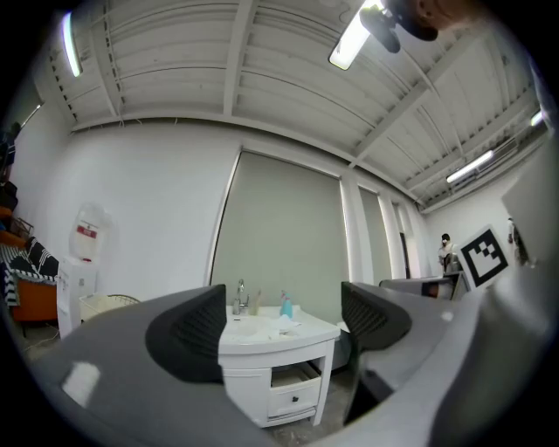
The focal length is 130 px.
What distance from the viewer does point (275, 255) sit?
1.252m

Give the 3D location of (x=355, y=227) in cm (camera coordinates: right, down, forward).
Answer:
(96.8, 6.9, 159.3)

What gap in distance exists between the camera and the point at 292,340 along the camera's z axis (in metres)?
0.522

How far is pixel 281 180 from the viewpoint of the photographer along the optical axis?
1.617 m

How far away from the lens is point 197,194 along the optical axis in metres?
1.040

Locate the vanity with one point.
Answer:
(275, 350)

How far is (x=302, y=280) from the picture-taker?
125.2 centimetres

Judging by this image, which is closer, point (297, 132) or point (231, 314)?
point (231, 314)

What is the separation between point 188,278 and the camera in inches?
31.38

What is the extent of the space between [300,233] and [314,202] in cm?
50.6

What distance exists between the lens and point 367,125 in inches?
55.53

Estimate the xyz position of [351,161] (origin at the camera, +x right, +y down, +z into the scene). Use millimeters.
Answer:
(1118, -973, 1837)

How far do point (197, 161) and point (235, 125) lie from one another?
81.1 centimetres

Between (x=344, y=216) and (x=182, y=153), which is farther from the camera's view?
(x=344, y=216)

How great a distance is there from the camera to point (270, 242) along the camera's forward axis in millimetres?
1282

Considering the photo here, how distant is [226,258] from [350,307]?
117.3 centimetres

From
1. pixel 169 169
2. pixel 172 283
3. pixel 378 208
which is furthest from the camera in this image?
pixel 378 208

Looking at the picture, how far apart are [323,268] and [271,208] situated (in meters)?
0.886
